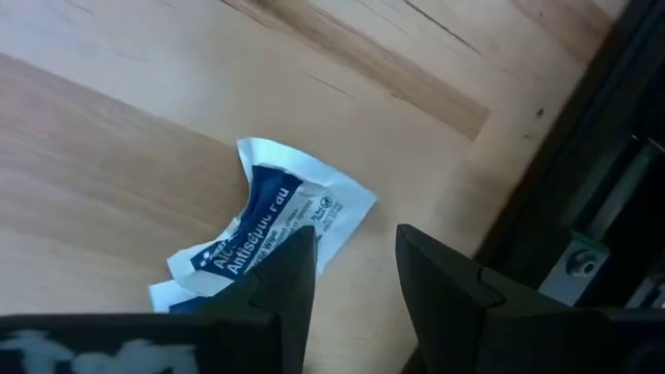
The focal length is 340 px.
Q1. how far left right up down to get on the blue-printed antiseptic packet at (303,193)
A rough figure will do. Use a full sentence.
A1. Pointing the fingers straight at the blue-printed antiseptic packet at (303,193) calls for a shift of 2 cm left and 2 cm up.

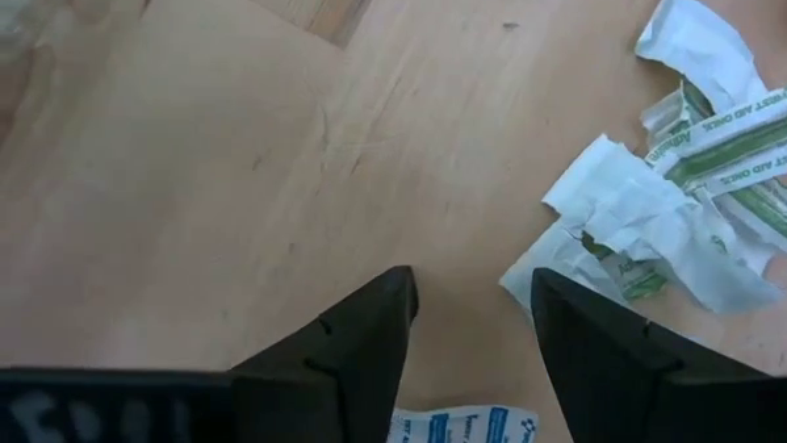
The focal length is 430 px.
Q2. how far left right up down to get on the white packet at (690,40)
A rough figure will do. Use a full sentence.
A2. Pointing the fingers straight at the white packet at (690,40) calls for a shift of 6 cm right and 6 cm up.

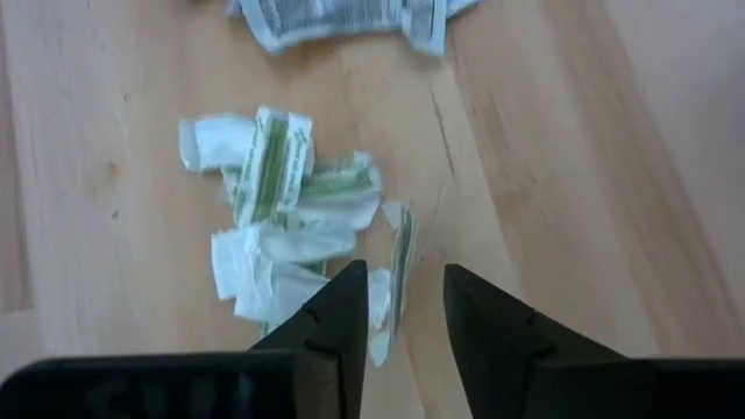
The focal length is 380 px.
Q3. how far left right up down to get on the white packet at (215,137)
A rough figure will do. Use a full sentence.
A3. Pointing the fingers straight at the white packet at (215,137) calls for a shift of 7 cm left and 3 cm up.

